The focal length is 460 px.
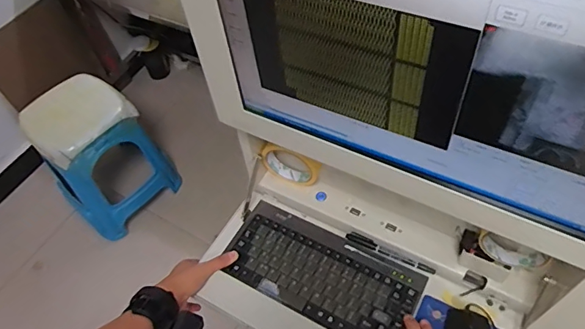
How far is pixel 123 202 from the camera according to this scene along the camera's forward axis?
5.513ft

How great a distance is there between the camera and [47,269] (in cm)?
172.9

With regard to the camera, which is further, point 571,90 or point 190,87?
point 190,87

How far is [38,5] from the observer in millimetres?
1776

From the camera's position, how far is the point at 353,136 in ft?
1.645

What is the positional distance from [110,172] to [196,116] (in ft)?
1.510

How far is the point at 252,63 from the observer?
0.508 metres

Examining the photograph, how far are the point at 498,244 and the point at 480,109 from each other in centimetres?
30.7

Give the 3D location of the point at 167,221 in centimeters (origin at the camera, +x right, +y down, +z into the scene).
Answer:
(-50.2, 23.0, 184.3)

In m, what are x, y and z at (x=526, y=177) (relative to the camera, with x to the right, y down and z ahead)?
(0.212, 0.011, 0.417)

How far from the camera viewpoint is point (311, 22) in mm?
413

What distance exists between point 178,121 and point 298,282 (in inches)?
64.65

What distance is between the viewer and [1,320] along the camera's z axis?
1.657 metres

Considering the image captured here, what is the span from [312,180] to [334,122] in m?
0.255

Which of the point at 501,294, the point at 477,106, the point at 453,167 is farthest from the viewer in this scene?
the point at 501,294

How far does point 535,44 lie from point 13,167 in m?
2.034

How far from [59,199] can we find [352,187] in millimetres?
1481

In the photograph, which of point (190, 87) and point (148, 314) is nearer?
point (148, 314)

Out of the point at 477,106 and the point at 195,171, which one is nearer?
the point at 477,106

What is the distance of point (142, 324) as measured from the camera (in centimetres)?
52.7

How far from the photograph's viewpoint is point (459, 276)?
0.663 meters

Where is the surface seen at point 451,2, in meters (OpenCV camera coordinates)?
(0.113, -0.115, 0.326)

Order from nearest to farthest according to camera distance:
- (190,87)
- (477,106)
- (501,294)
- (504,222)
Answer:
(477,106) → (504,222) → (501,294) → (190,87)
